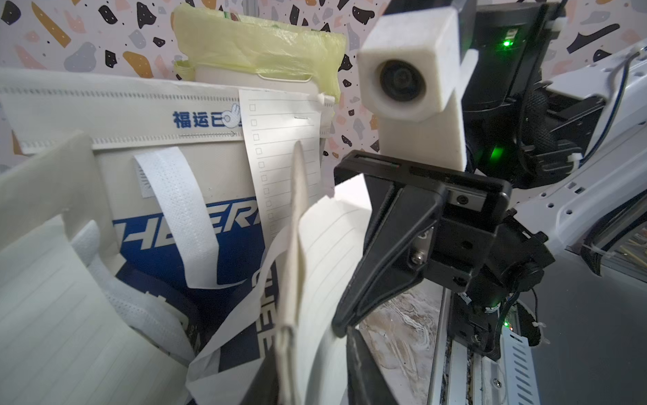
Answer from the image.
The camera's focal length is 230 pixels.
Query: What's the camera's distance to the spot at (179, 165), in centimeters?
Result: approx. 14.9cm
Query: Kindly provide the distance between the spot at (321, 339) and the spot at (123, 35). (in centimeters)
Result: approx. 67.7cm
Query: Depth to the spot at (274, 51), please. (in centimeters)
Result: approx. 32.0cm
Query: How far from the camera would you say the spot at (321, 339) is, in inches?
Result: approx. 3.5in
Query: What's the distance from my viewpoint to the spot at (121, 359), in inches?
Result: approx. 4.8in
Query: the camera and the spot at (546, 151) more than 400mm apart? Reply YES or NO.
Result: NO
